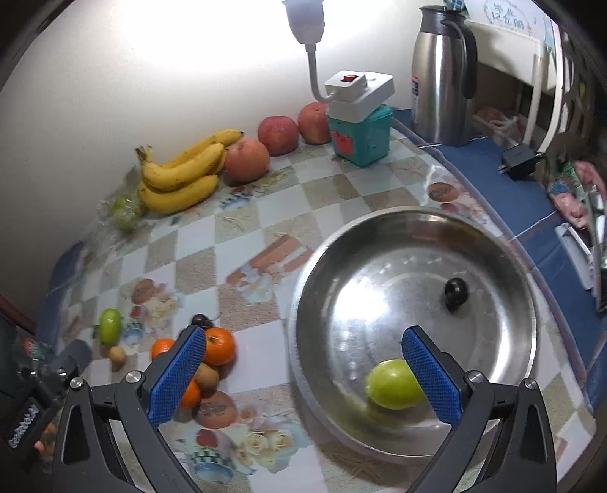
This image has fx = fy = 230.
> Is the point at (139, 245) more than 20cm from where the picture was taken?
yes
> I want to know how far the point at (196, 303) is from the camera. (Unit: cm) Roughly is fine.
I'd estimate 25cm.
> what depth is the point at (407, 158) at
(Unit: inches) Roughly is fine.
The point at (407, 158) sits about 12in away.
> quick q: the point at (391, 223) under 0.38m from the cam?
yes
